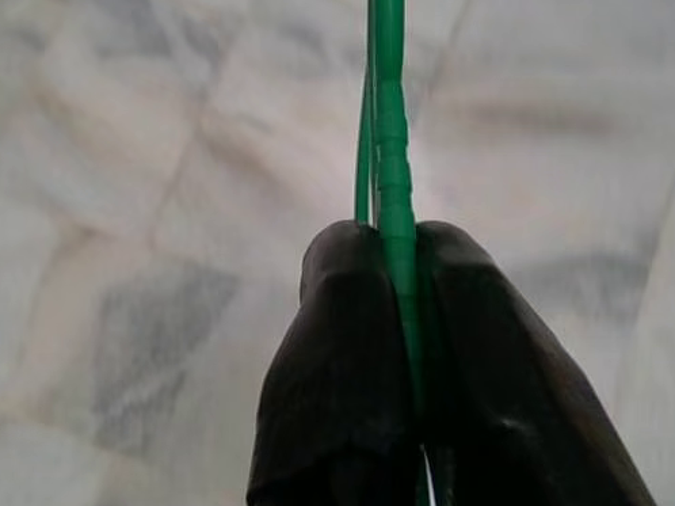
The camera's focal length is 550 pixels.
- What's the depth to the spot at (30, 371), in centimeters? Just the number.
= 67.3
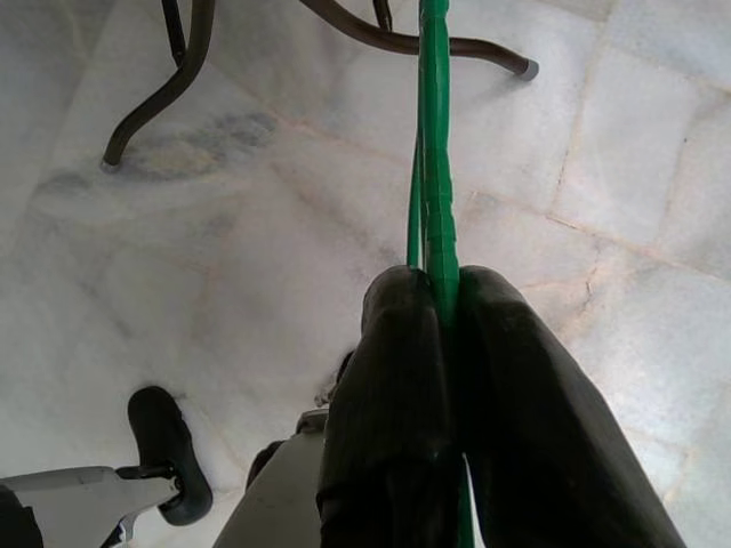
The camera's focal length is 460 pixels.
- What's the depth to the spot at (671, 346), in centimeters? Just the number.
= 59.5
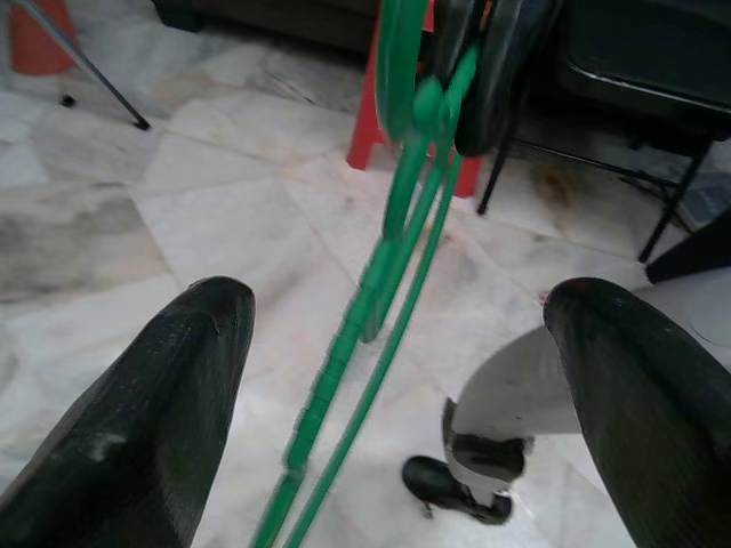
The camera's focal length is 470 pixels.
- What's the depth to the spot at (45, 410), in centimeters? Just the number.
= 82.4
